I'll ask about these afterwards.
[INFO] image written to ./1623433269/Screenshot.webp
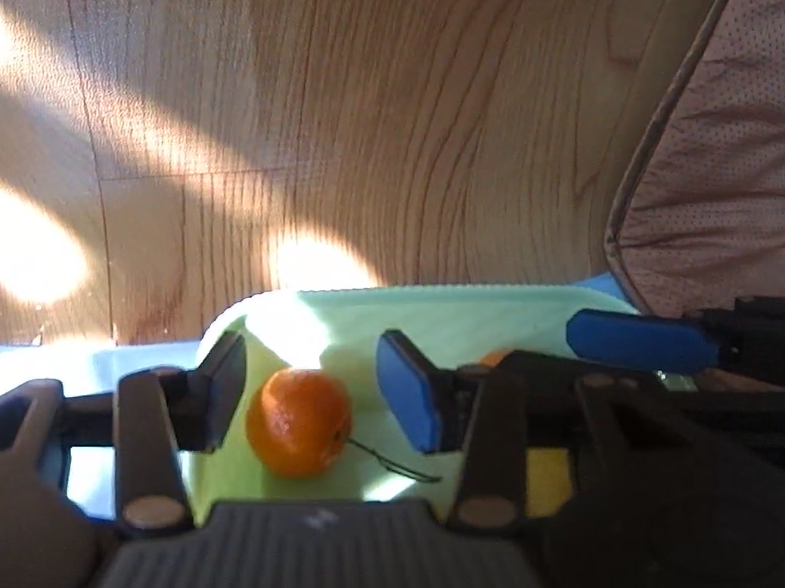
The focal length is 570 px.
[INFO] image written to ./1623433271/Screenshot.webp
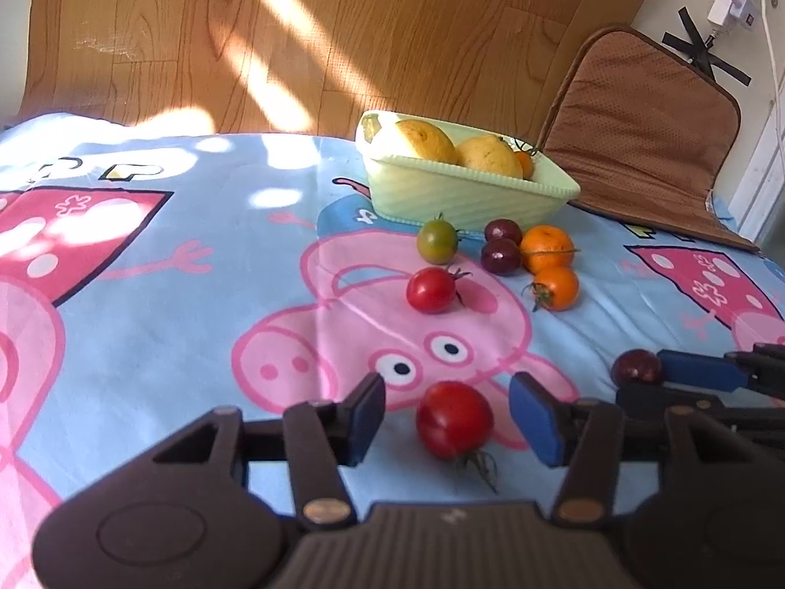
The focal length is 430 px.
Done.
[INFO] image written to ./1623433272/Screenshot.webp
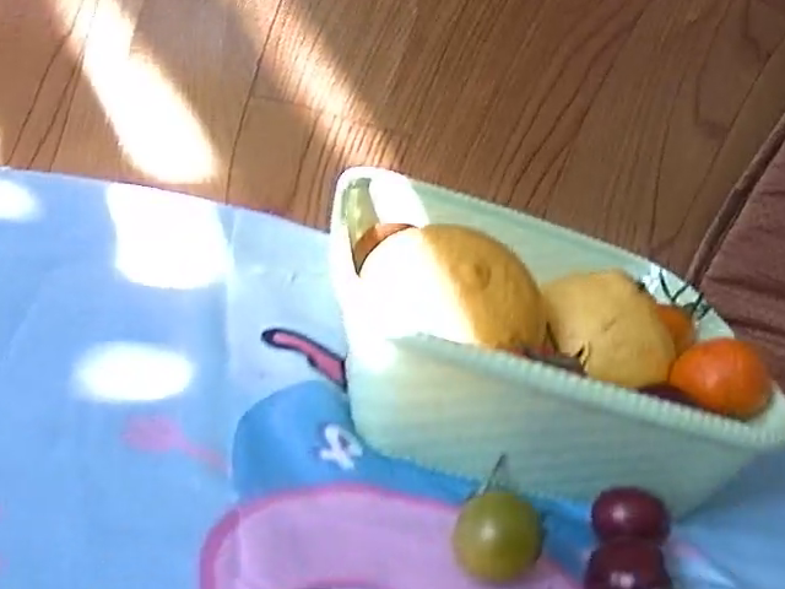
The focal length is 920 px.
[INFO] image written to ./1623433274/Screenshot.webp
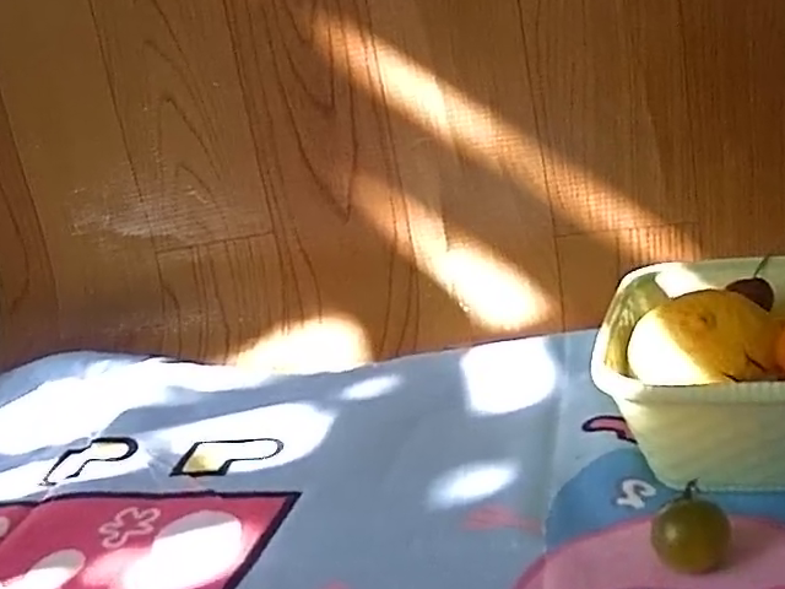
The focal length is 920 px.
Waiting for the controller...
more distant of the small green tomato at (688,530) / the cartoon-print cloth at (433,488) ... The cartoon-print cloth
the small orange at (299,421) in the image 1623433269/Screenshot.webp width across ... 35 mm
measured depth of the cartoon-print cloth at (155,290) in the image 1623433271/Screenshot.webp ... 184 mm
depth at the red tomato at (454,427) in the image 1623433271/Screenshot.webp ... 145 mm
